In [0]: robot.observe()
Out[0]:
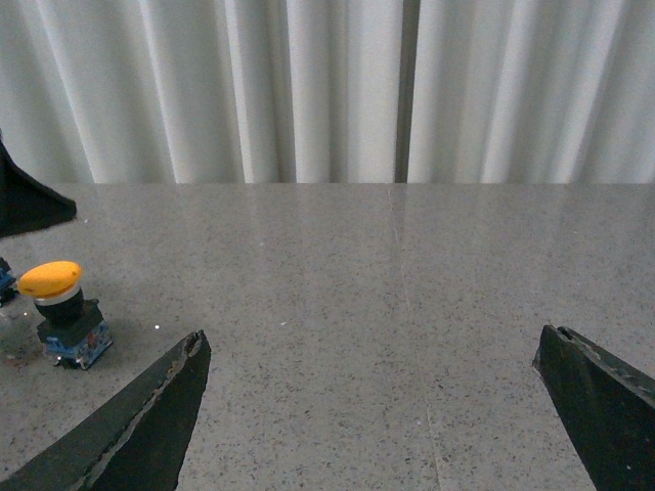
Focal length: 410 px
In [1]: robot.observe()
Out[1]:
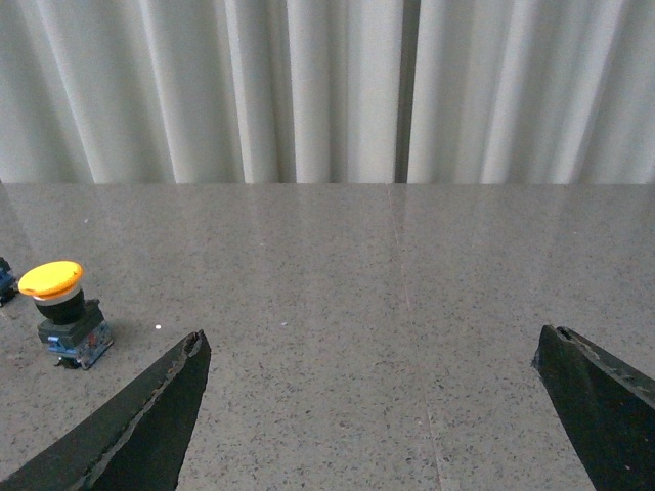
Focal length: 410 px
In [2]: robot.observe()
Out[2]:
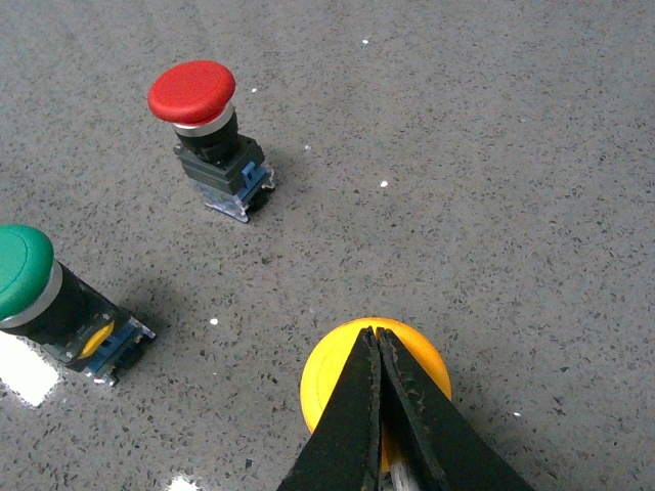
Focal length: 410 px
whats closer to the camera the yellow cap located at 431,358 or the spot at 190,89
yellow cap located at 431,358

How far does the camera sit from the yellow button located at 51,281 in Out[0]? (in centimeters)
27.7

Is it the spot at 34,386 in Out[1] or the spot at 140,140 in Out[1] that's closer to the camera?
spot at 34,386 in Out[1]

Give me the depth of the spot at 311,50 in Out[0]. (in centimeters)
54.9

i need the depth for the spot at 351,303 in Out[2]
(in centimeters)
19.6

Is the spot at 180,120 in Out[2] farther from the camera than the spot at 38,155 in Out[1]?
No.

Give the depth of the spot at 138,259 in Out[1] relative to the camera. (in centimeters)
44.4

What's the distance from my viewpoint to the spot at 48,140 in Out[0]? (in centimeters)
64.0

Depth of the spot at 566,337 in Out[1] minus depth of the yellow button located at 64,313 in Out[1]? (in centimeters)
-19.6

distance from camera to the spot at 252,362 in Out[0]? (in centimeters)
31.0

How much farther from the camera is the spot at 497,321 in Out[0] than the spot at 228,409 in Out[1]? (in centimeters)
7.3

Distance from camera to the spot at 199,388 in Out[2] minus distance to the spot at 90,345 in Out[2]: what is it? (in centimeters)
2.8

